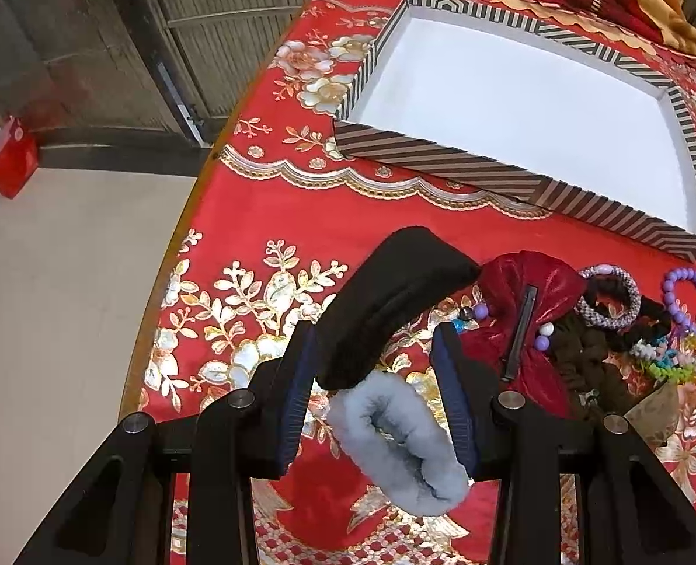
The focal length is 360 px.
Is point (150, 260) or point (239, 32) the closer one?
point (239, 32)

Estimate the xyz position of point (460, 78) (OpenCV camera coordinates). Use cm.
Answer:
(10.1, -18.5, 27.9)

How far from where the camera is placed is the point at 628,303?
0.639 feet

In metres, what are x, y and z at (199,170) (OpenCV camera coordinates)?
(-0.592, -0.430, 1.290)

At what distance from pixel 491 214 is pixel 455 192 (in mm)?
31

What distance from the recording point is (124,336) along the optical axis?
3.604 ft

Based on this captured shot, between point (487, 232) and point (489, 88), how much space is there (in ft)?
0.495

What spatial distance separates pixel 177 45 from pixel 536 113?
1.112 m

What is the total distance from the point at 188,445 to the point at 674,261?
338 mm

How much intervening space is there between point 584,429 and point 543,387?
111mm

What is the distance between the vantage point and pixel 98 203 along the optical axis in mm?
1296

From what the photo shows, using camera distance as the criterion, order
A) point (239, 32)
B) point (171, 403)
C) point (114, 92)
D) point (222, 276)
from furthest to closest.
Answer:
point (114, 92) → point (239, 32) → point (222, 276) → point (171, 403)

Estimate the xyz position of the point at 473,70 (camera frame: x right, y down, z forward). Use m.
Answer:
(0.117, -0.198, 0.282)

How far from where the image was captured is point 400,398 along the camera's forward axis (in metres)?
0.159

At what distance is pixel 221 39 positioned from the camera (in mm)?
840

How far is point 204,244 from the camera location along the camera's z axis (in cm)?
23.4

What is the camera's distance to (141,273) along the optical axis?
1171mm

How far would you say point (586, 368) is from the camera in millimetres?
173

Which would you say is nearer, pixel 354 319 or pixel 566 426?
pixel 566 426

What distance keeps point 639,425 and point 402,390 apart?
151 mm

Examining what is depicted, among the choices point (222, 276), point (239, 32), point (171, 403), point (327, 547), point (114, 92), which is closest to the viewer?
point (327, 547)

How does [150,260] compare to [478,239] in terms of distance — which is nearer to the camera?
[478,239]

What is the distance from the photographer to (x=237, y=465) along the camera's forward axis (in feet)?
0.213
